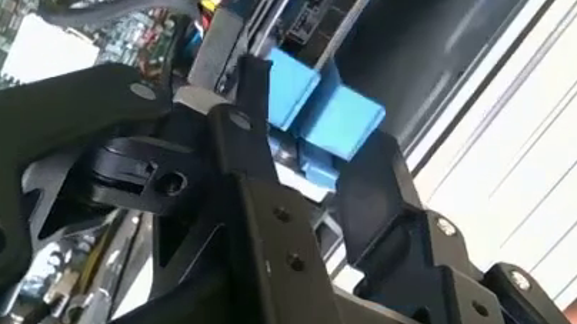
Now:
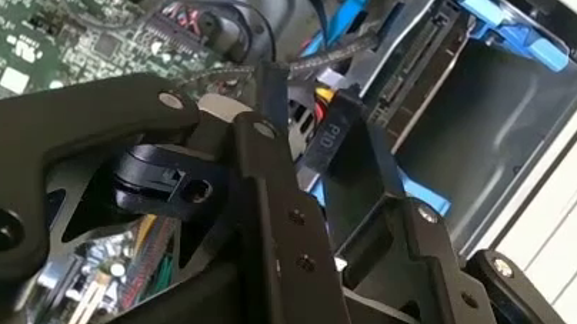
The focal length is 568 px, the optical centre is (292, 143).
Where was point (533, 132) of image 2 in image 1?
[481, 34]
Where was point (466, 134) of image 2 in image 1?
[422, 36]
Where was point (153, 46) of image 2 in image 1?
out of view
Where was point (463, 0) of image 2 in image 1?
out of view
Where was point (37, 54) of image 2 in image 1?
out of view
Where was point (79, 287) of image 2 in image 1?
hidden
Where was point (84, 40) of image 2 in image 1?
out of view
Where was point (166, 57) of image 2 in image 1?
out of view
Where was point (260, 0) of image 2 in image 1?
out of view
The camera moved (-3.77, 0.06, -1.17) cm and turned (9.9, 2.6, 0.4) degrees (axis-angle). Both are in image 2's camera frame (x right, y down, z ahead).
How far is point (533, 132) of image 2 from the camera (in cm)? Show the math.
In image 1: (481, 34)
Lens distortion: small
Corrected for the turn = (481, 34) rotated by (-9.9, -2.6, -0.4) degrees = (449, 133)
Shift in x = 449 - 533 = -84 px
Pixels from centre = 449 - 292 = 157 px
Depth = (focal length * move right - pixels from centre * move ahead) / shift = (568 * (-3.77) - 157 * (-1.17)) / (-84) = (-2141.36 - (-183.69)) / (-84) = -1957.67 / (-84) = 23.3 cm
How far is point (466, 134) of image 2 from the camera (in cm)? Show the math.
In image 1: (422, 36)
Lens distortion: small
Corrected for the turn = (422, 36) rotated by (-9.9, -2.6, -0.4) degrees = (393, 135)
Shift in x = 393 - 466 = -73 px
Pixels from centre = 393 - 292 = 101 px
Depth = (focal length * move right - pixels from centre * move ahead) / shift = (568 * (-3.77) - 101 * (-1.17)) / (-73) = (-2141.36 - (-118.17)) / (-73) = -2023.19 / (-73) = 27.7 cm
